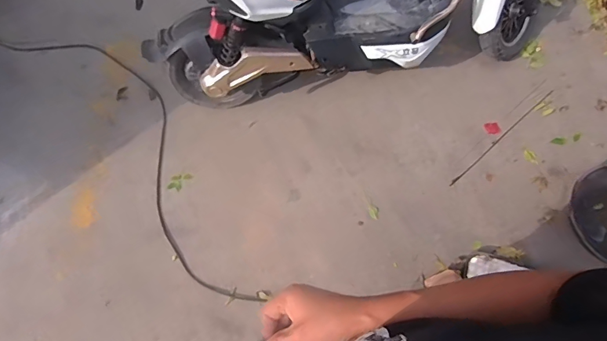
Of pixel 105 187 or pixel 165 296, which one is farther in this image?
pixel 105 187

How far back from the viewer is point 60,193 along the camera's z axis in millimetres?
1705

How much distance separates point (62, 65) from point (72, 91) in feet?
0.475

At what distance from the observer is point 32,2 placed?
6.979ft

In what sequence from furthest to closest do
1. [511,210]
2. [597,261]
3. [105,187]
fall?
[105,187] → [511,210] → [597,261]

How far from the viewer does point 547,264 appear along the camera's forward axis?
4.579ft

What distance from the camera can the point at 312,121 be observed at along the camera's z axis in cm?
165.6

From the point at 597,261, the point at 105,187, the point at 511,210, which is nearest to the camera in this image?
the point at 597,261

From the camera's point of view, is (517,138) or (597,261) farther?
(517,138)

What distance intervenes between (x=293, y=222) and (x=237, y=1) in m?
0.758

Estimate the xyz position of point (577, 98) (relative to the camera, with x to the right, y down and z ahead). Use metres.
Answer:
(1.119, -0.295, 1.681)

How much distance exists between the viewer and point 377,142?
1.640m

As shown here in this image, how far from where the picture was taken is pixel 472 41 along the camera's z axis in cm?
168.0

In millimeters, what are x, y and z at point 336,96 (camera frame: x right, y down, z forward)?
(135, -294, 1692)

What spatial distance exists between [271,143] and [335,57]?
405 millimetres

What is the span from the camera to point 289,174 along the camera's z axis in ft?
5.281

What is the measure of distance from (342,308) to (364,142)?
127.2 cm

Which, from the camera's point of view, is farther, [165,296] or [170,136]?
[170,136]

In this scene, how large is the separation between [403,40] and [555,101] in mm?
730

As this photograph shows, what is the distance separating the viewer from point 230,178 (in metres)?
1.657

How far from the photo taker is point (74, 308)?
4.977ft

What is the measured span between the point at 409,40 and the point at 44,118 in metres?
1.507

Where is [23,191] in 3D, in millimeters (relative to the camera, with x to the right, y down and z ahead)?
(-1110, 86, 1720)
